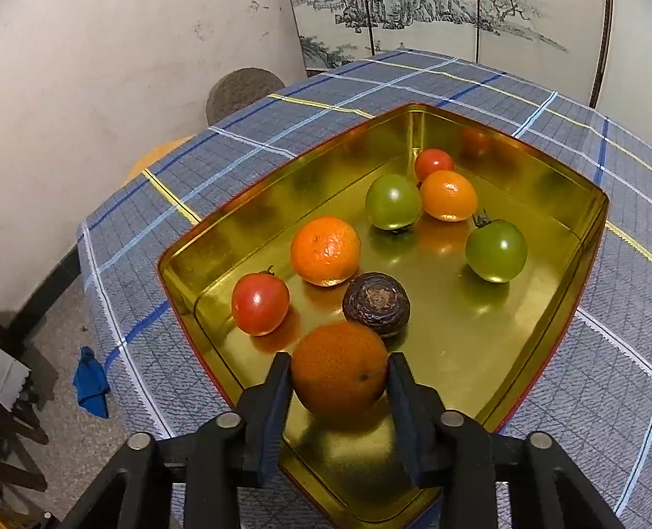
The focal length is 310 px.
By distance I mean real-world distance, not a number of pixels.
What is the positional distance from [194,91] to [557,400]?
1689mm

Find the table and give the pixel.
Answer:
[615, 393]

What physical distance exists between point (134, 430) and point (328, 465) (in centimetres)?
12.6

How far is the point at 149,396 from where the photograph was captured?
15.8 cm

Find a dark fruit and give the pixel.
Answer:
(377, 304)

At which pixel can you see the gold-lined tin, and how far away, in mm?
(585, 224), 161 mm

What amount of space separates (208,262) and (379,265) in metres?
0.109

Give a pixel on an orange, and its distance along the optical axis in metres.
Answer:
[338,369], 0.105 metres

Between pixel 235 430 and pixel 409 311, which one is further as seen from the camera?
pixel 409 311

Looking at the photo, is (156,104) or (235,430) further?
(156,104)

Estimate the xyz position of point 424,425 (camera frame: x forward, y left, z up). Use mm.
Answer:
(75, -28, -45)

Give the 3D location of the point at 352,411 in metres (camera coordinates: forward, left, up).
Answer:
(0.105, -0.010, -0.055)

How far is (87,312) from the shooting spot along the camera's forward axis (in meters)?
0.216

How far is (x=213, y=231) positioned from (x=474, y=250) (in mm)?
153

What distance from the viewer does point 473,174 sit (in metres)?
0.231

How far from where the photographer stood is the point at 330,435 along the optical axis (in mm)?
133

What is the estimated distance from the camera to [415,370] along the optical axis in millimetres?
147

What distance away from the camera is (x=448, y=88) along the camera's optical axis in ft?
1.207

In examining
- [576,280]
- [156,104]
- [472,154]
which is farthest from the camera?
[156,104]

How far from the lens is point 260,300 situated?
15.6cm

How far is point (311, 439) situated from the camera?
132 mm
